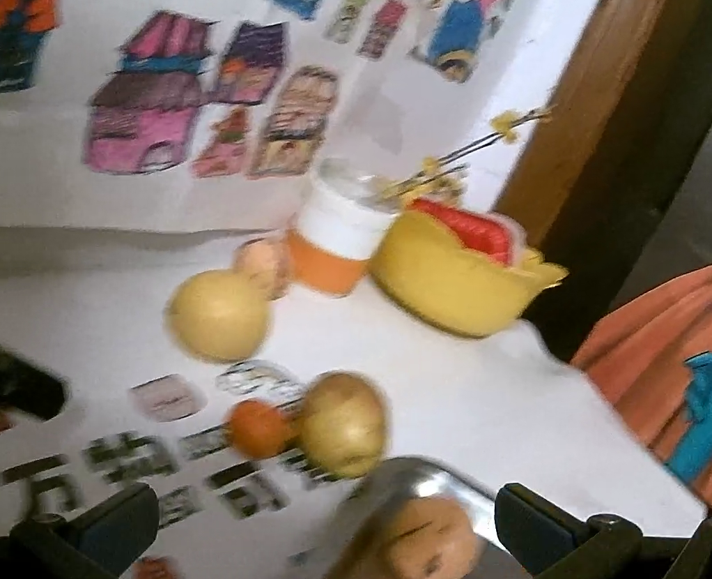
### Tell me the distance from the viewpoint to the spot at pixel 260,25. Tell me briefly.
Roughly 0.313 metres from the viewpoint.

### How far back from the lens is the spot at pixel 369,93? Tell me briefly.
Estimated at 0.459 metres.

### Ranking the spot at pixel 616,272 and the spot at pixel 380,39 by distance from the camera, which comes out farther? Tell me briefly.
The spot at pixel 616,272 is further.

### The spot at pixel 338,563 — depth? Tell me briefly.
That's 0.207 metres.

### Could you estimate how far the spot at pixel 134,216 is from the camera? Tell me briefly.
Roughly 0.331 metres.

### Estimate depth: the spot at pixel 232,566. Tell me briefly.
About 0.192 metres from the camera.

